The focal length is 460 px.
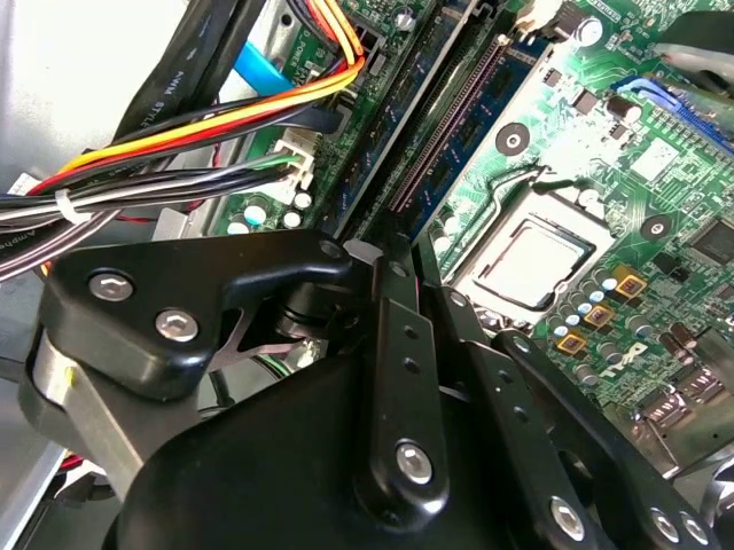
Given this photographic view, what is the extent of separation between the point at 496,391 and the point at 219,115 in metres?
0.086

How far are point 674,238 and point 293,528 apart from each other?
0.630ft

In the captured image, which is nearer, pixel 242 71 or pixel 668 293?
pixel 242 71

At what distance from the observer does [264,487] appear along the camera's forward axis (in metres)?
0.061

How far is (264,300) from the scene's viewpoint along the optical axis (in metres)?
0.111

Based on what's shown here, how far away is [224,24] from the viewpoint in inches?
3.62

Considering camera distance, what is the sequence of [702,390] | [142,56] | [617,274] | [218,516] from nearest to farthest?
[218,516]
[142,56]
[617,274]
[702,390]

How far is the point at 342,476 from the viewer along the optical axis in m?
0.068

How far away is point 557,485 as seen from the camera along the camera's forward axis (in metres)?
0.073

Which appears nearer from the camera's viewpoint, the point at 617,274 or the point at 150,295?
the point at 150,295

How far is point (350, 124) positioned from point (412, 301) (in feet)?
0.234

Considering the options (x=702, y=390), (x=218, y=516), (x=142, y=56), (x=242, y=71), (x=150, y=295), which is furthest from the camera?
(x=702, y=390)

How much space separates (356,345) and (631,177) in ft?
0.431

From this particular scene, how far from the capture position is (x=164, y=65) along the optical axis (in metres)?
0.093

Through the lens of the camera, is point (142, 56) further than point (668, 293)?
No

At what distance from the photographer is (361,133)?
15.5 cm

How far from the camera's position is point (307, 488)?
63 millimetres

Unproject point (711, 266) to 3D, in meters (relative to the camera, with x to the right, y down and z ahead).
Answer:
(0.149, -0.002, 0.193)

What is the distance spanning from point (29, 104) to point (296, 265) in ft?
0.461

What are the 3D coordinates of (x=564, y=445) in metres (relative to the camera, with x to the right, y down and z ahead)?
(0.046, 0.040, 0.103)

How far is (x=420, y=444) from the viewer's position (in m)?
0.070

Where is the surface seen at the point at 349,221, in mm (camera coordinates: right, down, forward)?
(-6, -18, 165)

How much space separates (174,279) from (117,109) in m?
0.122
